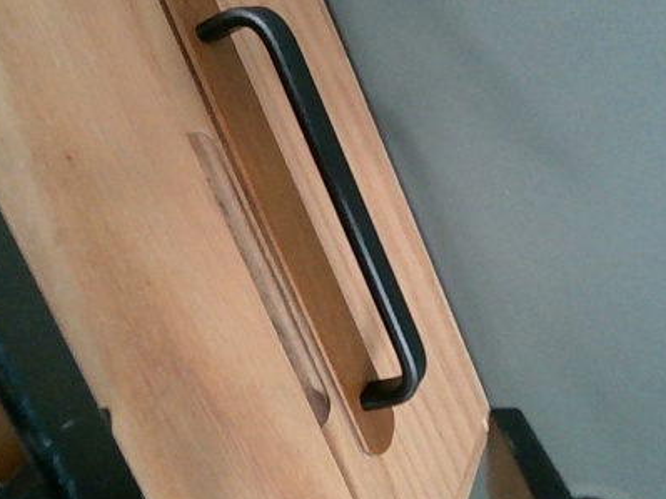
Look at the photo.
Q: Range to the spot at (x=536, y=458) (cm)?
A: 11.7 centimetres.
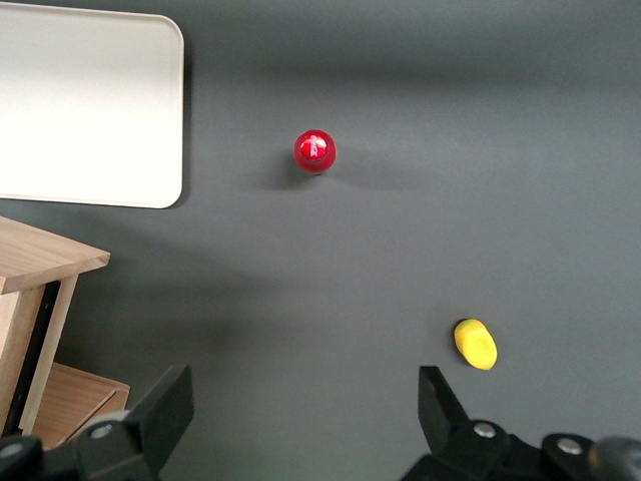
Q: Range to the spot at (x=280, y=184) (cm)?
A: 58.8 centimetres.
